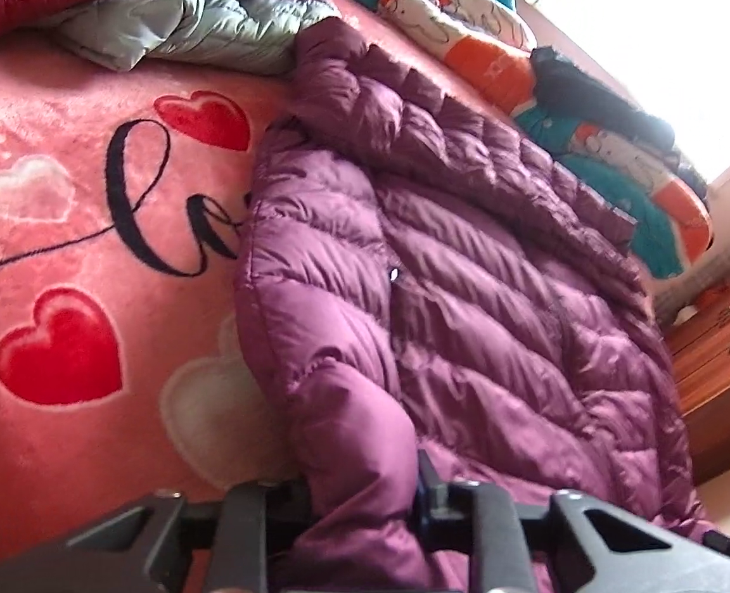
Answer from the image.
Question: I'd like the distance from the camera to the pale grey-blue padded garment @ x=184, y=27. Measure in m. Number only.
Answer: 0.304

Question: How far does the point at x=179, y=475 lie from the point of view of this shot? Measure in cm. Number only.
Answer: 14.4

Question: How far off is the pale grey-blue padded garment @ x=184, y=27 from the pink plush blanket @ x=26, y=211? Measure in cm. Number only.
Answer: 21.0

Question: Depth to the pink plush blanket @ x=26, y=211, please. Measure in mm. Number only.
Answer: 177

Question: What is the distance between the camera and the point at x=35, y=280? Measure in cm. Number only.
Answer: 16.0

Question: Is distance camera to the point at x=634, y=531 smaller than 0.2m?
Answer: yes

